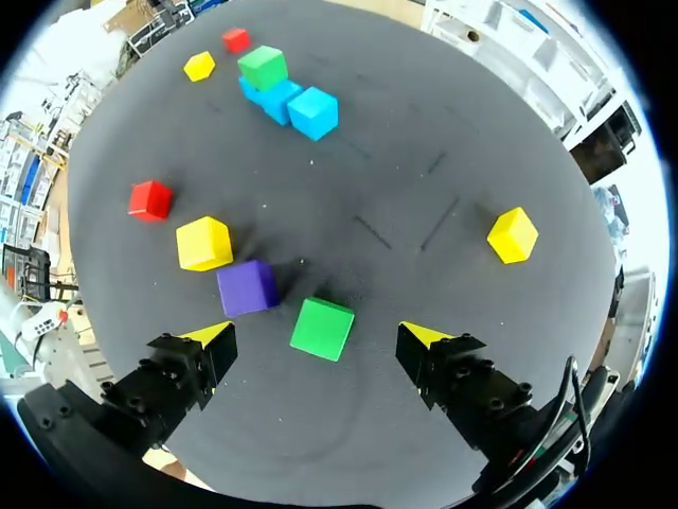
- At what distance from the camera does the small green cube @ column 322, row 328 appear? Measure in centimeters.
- That's 11.8 centimetres.
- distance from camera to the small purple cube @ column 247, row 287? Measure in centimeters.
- I'd estimate 12.6 centimetres.
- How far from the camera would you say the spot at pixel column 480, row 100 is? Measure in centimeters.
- Approximately 17.3 centimetres.
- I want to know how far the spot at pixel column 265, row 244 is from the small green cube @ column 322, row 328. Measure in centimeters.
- Best guess: 7.6 centimetres.
